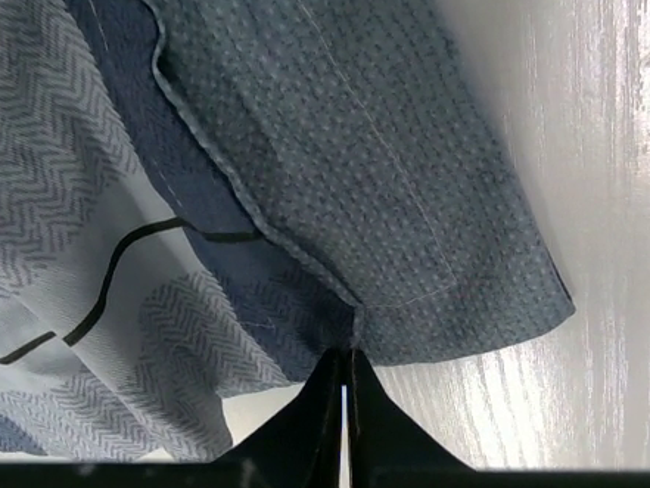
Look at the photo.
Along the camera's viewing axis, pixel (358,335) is 0.14 m out.
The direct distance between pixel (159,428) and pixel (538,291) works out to 0.09 m.
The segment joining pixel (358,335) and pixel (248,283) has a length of 0.03 m.
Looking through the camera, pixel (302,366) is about 0.15 m away.
